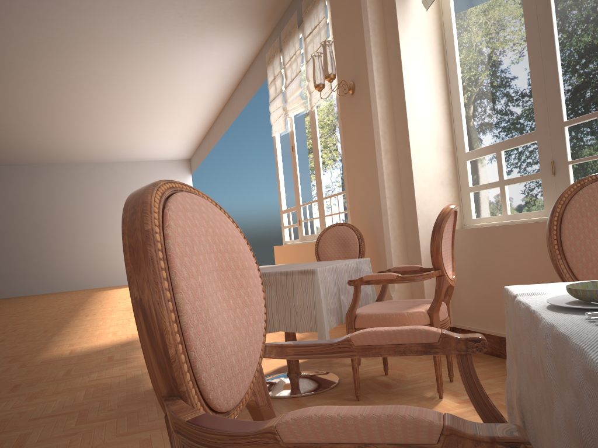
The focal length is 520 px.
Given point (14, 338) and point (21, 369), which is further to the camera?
point (14, 338)

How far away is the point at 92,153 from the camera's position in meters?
15.2

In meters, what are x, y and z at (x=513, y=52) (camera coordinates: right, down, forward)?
(1.26, -1.05, 3.05)

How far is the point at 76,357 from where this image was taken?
448 cm

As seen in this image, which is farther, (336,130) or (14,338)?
(14,338)

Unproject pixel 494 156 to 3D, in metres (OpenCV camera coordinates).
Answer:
(1.24, -0.47, 3.27)

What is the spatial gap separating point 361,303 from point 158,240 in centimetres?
235

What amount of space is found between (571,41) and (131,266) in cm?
275

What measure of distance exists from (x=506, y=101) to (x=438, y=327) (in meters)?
1.53

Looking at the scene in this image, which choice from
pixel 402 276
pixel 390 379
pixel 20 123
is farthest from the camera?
pixel 20 123

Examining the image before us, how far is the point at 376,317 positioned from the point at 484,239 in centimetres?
108

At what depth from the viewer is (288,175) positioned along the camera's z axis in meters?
7.28

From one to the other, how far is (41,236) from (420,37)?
15253mm

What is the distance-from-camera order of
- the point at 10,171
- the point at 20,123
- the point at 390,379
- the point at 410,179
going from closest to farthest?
the point at 390,379 < the point at 410,179 < the point at 20,123 < the point at 10,171

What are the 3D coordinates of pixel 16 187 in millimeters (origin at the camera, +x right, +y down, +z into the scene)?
(-8653, -1309, 15837)

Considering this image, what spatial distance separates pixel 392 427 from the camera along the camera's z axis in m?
0.52

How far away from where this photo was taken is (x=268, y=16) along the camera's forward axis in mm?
7207

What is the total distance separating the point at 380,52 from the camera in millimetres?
3704

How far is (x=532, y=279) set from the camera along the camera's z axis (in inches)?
112

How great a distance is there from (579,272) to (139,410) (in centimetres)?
224

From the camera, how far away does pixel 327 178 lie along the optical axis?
5906 mm

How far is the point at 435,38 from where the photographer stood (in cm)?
364

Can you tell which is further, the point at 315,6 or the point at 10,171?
the point at 10,171
